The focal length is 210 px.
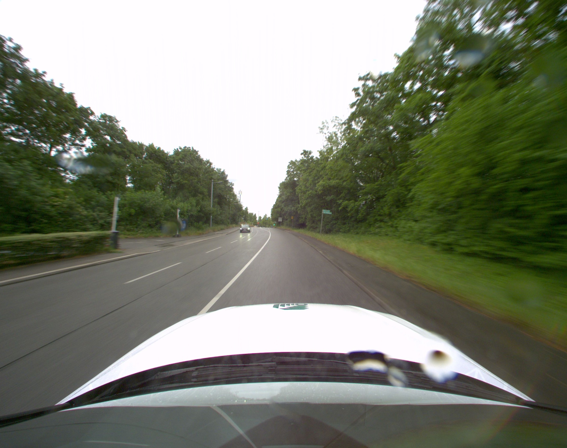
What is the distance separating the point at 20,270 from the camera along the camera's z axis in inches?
259

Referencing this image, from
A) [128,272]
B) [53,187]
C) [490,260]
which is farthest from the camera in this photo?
[53,187]

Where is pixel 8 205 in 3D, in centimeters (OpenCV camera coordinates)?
(-1872, -117, 1424)

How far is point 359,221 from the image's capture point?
23.6m

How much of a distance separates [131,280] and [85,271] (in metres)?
2.80

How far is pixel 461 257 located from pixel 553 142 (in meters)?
3.91

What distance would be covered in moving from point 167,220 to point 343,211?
2117cm

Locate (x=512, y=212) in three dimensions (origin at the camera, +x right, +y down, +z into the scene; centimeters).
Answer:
(644, -30, 608)

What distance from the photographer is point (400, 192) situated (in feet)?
49.9

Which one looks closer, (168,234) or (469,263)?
(469,263)

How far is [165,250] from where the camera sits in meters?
12.9

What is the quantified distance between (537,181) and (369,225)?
43.7 feet

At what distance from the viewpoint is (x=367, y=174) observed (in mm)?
23841

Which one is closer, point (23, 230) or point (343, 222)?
point (23, 230)

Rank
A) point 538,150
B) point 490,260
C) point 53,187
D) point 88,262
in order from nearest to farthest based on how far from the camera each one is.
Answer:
point 538,150 → point 490,260 → point 88,262 → point 53,187

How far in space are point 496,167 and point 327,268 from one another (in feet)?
16.8

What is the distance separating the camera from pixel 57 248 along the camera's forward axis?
26.4 ft

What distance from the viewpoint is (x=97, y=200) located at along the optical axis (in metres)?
19.9

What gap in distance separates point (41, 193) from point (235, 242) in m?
13.9

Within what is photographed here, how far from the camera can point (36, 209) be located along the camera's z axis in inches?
608

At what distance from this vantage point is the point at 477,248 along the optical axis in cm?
623

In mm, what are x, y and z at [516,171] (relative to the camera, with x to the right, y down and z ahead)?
(5708, -1251, 5284)

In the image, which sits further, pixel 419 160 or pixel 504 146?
pixel 419 160
